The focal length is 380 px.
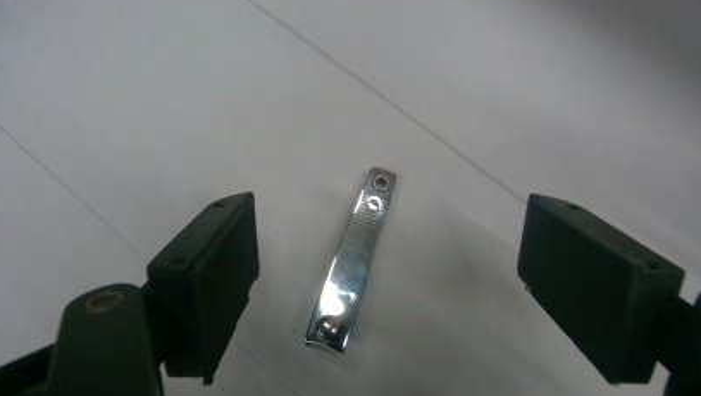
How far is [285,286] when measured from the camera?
120 millimetres

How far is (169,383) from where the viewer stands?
9.9 cm

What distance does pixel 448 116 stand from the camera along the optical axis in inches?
5.07

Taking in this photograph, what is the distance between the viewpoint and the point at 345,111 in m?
0.130

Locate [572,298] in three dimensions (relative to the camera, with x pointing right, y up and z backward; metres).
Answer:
(0.046, -0.021, -0.077)

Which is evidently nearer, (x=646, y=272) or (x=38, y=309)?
(x=646, y=272)

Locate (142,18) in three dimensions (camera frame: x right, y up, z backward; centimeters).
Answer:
(-7.7, 6.6, -13.8)

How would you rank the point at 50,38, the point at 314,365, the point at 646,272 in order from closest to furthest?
the point at 646,272 → the point at 314,365 → the point at 50,38

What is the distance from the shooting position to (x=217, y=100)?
0.431ft

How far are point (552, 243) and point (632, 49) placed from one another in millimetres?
98

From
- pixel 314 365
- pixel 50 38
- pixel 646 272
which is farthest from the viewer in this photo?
pixel 50 38

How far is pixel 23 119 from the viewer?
0.429 feet

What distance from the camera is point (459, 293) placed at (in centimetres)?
11.8

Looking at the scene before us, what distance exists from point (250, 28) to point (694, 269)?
0.558 feet

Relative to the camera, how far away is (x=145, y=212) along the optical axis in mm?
125

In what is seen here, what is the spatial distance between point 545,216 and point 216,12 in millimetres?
130

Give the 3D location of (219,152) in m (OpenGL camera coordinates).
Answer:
(-0.045, 0.016, -0.128)

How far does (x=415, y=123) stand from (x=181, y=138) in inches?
3.18

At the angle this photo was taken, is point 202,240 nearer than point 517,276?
Yes

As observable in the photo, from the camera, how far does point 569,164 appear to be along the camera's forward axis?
0.408 feet

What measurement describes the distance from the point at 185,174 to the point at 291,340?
65 mm
